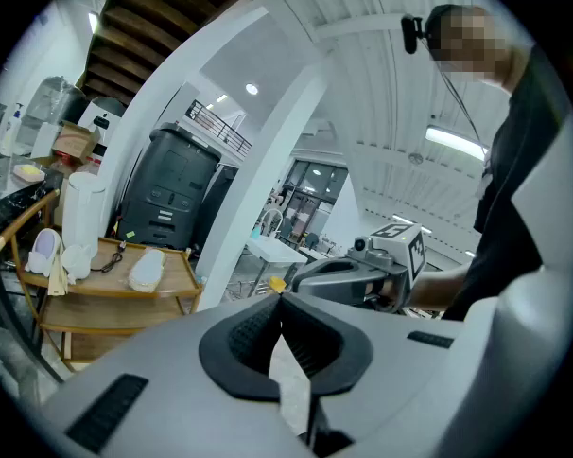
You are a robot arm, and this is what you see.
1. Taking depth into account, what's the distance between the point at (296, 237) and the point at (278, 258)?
Close to 4.96m.
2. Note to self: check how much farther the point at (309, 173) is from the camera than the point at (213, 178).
Around 5.05m deeper.
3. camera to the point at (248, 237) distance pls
About 1.11m.
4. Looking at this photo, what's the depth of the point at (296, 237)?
Somewhere near 6.03m.
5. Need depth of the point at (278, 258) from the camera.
Roughly 1.09m.
